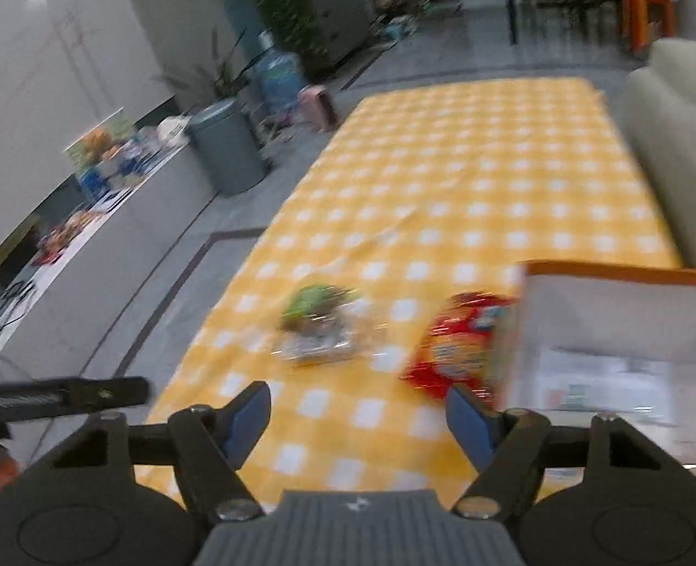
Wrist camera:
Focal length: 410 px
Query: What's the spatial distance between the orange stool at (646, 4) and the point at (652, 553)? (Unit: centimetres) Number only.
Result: 289.1
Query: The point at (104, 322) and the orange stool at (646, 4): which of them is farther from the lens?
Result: orange stool at (646, 4)
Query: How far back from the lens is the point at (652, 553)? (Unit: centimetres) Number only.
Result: 3.6
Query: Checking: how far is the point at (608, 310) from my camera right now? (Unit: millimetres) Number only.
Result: 273
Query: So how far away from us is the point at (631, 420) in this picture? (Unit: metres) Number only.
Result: 0.265
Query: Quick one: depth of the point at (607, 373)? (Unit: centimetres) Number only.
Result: 29.9
